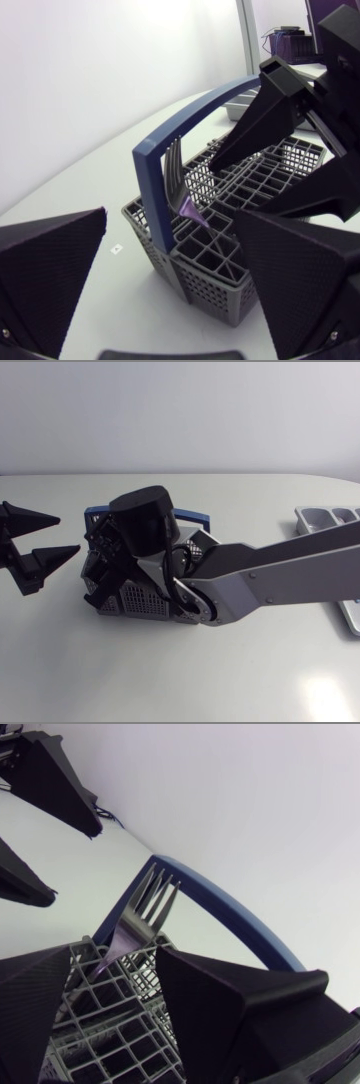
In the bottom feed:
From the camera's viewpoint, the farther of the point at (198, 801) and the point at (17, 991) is the point at (198, 801).
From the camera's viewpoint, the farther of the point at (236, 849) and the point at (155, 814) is the point at (155, 814).
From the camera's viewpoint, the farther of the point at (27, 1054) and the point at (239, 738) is the point at (239, 738).
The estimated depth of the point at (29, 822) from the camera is forty-seven centimetres.
